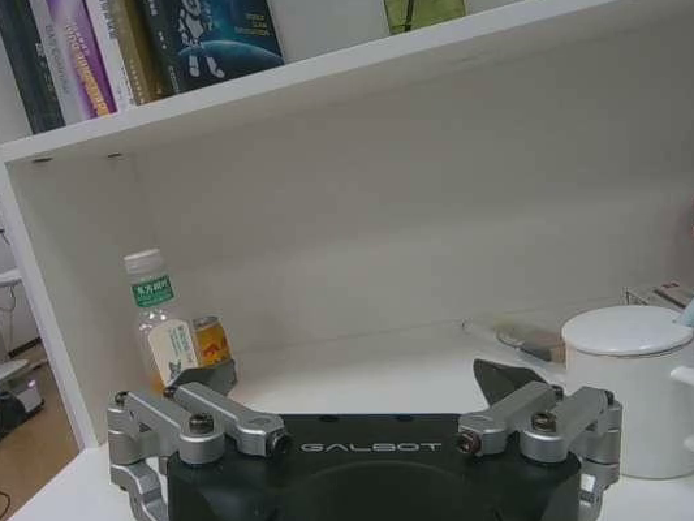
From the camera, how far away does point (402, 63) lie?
45.6cm

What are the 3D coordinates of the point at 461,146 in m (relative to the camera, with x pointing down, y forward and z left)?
(-0.144, 0.651, -0.144)

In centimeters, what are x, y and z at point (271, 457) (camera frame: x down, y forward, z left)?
(5.3, 13.7, 2.0)

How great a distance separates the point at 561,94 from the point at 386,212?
0.255 metres

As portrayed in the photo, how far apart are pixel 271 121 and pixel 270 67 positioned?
7.9 centimetres

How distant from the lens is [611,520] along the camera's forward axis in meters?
0.321

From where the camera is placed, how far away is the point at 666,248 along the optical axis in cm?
64.4

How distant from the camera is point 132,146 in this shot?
61.1 centimetres

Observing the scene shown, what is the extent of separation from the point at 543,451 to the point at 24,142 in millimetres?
534

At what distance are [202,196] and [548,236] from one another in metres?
0.466

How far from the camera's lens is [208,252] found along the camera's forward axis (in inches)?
28.87

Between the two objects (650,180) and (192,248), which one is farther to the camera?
(192,248)

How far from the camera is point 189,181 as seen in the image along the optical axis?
712mm

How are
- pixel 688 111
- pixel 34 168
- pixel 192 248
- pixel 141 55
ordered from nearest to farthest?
pixel 141 55
pixel 34 168
pixel 688 111
pixel 192 248

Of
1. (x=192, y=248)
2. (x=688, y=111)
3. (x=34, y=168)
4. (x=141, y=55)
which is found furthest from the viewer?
(x=192, y=248)

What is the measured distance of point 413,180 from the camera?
2.194ft

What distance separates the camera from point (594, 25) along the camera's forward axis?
19.25 inches

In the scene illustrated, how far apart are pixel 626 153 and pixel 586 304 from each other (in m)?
0.191

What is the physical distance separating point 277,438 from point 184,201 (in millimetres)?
633

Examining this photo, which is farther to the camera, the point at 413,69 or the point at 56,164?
the point at 56,164

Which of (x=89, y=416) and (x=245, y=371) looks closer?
(x=89, y=416)

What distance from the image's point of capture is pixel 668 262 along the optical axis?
64.7cm

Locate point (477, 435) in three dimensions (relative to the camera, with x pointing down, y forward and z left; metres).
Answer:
(0.045, 0.135, -0.034)
